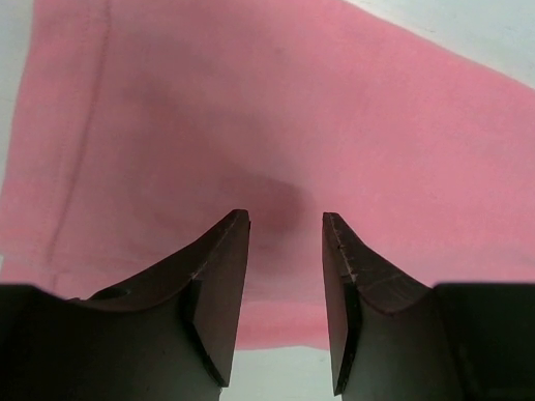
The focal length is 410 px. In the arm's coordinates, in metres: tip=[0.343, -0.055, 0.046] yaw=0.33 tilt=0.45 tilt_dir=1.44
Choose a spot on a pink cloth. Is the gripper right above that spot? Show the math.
Pink cloth: at (316, 129)
Where the gripper would land: (269, 175)
Error right in the picture: about 0.021 m
Error up in the picture: about 0.020 m
Picture right, in the arm's axes = (cos(yaw), sin(yaw)) = (cos(0.33), sin(0.33)) = (0.946, 0.324)
Picture up, in the arm's axes = (-sin(yaw), cos(yaw)) = (-0.324, 0.946)
Move = error right * picture right + error up * picture up = 0.021 * (0.946, 0.324) + 0.020 * (-0.324, 0.946) = (0.013, 0.026) m
Goal = tip + move = (0.343, -0.055) + (0.013, 0.026) = (0.356, -0.029) m
Length of the move = sqrt(0.013^2 + 0.026^2) = 0.029 m
Lined up (within 0.02 m)? 0.029 >= 0.02, so no
